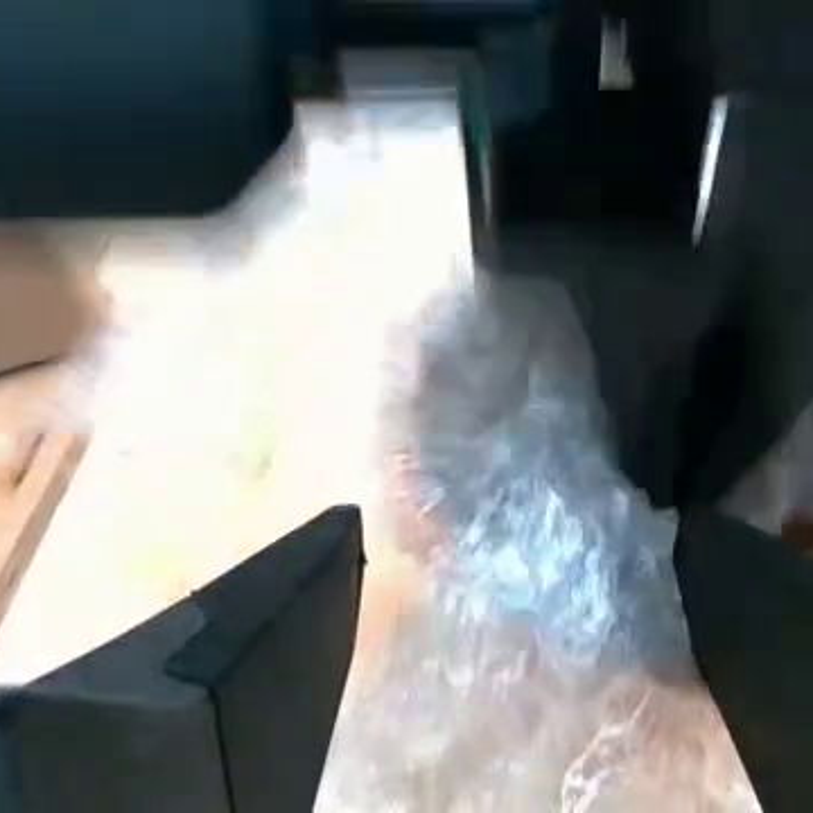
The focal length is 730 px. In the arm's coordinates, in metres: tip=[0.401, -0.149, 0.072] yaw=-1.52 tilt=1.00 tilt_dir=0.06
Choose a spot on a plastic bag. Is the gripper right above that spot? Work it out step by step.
Plastic bag: pixel (459, 707)
Going straight down, the gripper lands at: (516, 688)
Offset right in the picture ≈ -0.013 m
Offset up in the picture ≈ -0.004 m
Picture right, in the arm's axes = (cos(yaw), sin(yaw)) = (cos(-1.52), sin(-1.52)) = (0.051, -0.999)
Picture up, in the arm's axes = (-sin(yaw), cos(yaw)) = (0.999, 0.051)
Move = offset right × picture right + offset up × picture up = -0.013 × (0.051, -0.999) + (-0.004) × (0.999, 0.051) = (-0.005, 0.013) m
Target = tip + move = (0.401, -0.149) + (-0.005, 0.013) = (0.396, -0.136) m
Length of the move = √((-0.005)² + 0.013²) = 0.014 m
Lined up (within 0.02 m)? 0.014 < 0.02, so yes
